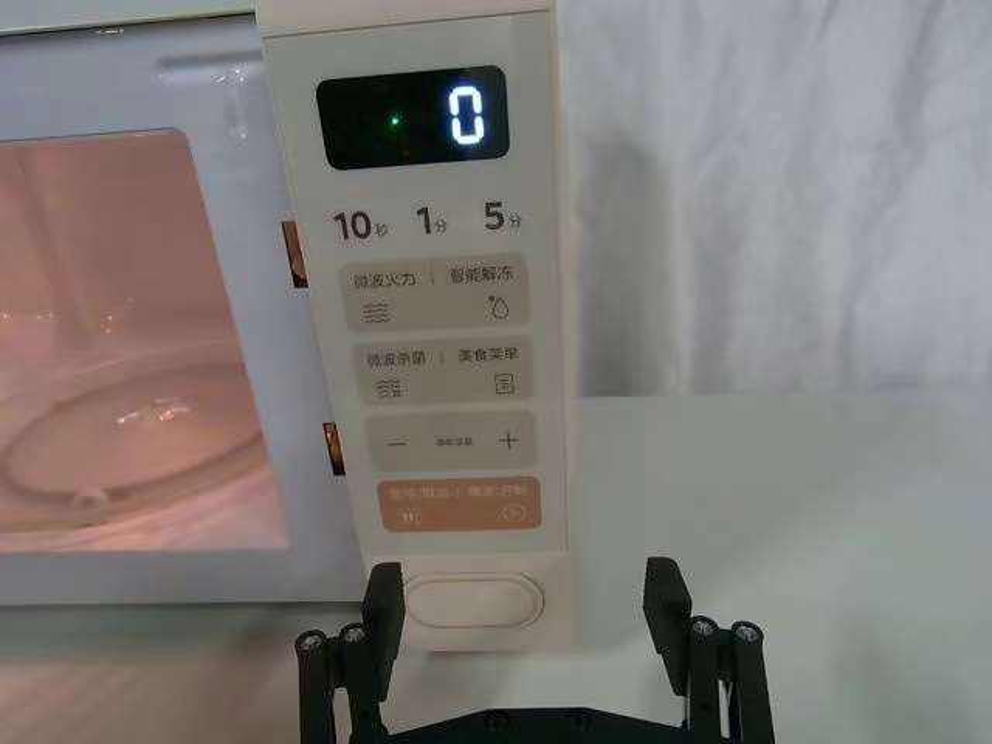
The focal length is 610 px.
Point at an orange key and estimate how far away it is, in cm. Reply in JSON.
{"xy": [461, 501], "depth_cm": 22.1}
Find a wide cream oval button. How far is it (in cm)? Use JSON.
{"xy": [473, 600], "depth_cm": 24.0}
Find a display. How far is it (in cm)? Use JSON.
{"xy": [413, 118], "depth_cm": 16.9}
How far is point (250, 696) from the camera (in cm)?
25.6
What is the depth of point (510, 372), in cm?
20.0
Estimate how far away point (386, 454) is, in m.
0.21
